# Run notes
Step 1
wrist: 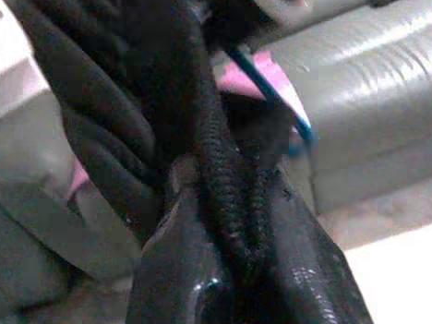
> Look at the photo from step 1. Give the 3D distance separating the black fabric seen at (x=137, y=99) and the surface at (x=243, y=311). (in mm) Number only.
102
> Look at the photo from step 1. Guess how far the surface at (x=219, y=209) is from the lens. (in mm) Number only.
63
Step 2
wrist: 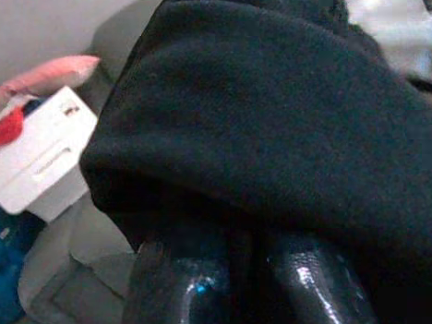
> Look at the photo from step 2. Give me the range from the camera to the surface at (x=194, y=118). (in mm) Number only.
68
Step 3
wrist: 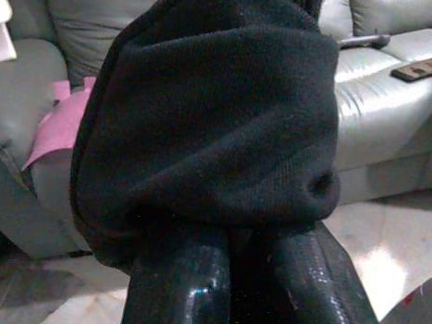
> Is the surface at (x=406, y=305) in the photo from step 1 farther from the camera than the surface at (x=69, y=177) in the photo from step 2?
no
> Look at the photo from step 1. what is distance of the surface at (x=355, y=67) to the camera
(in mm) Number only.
858
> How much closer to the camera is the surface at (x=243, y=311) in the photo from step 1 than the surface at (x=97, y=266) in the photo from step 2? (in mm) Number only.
847
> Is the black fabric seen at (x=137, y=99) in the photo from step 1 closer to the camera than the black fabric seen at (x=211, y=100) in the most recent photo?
no
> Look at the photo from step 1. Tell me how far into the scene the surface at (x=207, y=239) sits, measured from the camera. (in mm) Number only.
61
